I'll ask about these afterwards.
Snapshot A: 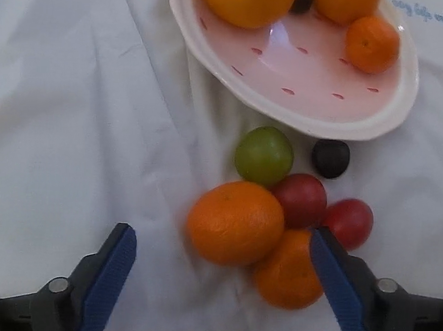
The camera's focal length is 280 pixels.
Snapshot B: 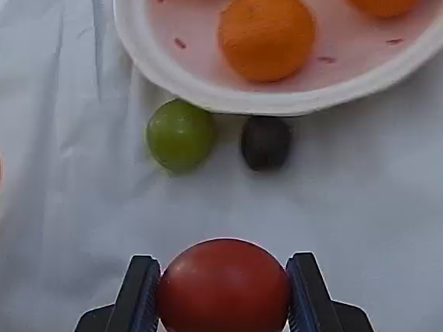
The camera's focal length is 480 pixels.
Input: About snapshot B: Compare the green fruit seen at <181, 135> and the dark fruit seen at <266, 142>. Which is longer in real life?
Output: the green fruit
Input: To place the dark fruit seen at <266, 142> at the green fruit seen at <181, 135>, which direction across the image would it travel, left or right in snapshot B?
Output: left
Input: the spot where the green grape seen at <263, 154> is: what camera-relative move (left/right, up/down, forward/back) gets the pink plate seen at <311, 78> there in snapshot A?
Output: left 4.1 cm; down 5.3 cm; back 4.1 cm
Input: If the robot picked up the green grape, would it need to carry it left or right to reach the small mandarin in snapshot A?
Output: right
